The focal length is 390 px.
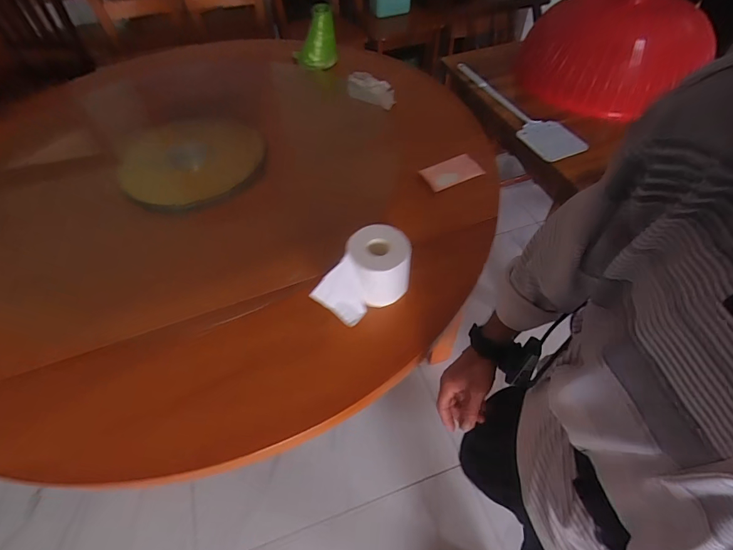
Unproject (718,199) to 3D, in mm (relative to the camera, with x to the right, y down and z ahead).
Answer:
(182, -39, 202)

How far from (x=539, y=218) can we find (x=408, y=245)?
1.251 m

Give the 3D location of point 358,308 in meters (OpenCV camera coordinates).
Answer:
(-0.013, 0.057, 0.667)

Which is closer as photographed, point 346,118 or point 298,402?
point 298,402

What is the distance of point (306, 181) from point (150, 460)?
0.724 meters

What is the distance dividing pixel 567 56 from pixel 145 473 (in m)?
1.282

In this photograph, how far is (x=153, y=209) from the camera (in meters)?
0.792

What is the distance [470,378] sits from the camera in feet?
1.742

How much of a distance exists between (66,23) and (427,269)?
1930 millimetres

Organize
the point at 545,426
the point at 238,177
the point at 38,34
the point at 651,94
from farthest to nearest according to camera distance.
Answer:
1. the point at 38,34
2. the point at 651,94
3. the point at 238,177
4. the point at 545,426

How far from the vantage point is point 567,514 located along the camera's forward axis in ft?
1.214

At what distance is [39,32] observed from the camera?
1.608 m

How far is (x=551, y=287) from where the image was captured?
1.403 ft

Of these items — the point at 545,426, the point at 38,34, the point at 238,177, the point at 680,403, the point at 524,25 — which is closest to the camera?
the point at 680,403

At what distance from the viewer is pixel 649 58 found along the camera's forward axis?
988 mm

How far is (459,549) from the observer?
1.046 m

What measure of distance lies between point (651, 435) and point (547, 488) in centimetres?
20.6

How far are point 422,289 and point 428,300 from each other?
28 millimetres

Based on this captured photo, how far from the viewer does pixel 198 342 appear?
62.0 centimetres

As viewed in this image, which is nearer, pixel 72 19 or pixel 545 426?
pixel 545 426

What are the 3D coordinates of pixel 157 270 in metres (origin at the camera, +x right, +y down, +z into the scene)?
(-0.388, -0.008, 0.726)

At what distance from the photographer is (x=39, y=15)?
1.575 metres

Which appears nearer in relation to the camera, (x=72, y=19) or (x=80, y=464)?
(x=80, y=464)
